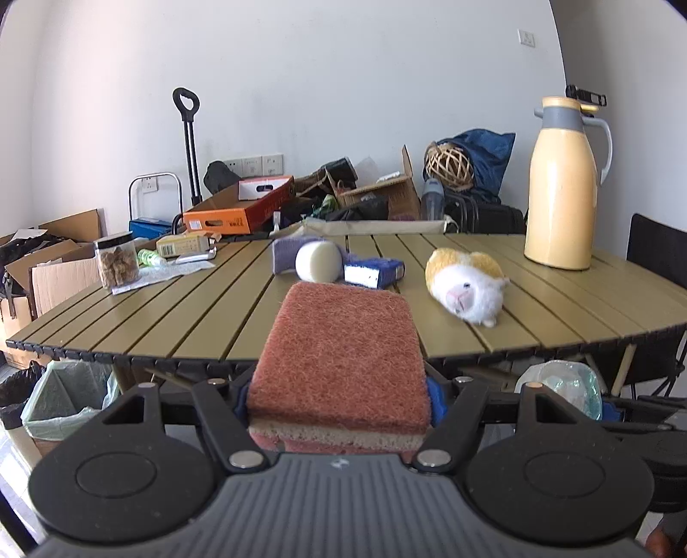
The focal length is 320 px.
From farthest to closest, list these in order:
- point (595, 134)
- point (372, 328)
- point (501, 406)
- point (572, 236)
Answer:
point (595, 134), point (572, 236), point (372, 328), point (501, 406)

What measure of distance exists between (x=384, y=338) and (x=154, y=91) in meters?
1.593

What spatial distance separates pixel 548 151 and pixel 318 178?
0.855m

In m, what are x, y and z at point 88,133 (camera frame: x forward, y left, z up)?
(1.112, 1.294, 0.784)

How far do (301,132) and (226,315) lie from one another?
1063mm

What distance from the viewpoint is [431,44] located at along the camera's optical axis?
1.058 metres

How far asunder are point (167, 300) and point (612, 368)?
0.753 meters

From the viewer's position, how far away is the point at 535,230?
0.501m

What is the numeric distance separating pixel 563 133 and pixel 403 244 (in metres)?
0.401

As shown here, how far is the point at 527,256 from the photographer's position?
53.4cm

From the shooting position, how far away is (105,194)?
4.019 feet

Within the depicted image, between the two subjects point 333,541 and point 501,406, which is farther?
point 501,406

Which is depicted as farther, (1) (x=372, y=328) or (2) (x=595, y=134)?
(2) (x=595, y=134)

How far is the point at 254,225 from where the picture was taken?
824mm

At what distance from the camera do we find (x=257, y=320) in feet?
1.138

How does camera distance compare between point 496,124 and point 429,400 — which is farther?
point 496,124

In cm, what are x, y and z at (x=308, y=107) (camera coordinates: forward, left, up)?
(115.9, 13.4, 73.1)

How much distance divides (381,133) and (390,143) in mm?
55

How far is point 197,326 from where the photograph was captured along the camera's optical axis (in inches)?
13.23

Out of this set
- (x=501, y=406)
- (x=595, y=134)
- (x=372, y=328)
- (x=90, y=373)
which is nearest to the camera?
(x=501, y=406)

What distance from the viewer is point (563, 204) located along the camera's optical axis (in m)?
0.438

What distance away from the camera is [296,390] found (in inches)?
4.21

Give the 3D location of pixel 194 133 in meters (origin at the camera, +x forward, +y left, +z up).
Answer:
(1.175, 0.639, 0.666)
